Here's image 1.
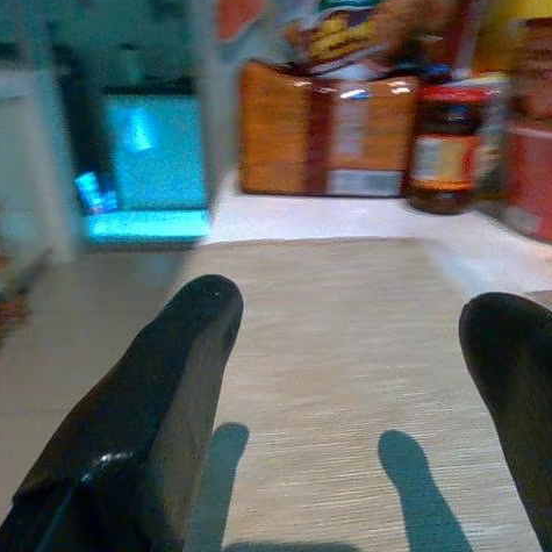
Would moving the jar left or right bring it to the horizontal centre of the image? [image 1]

left

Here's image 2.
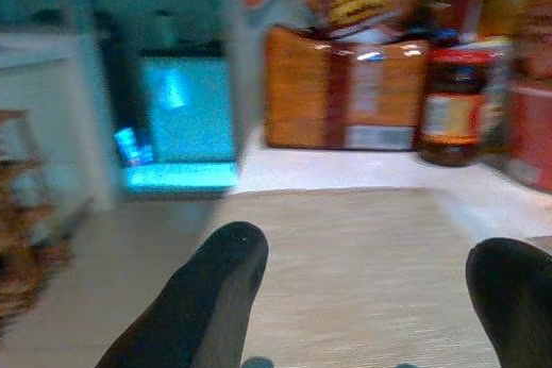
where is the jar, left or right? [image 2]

right

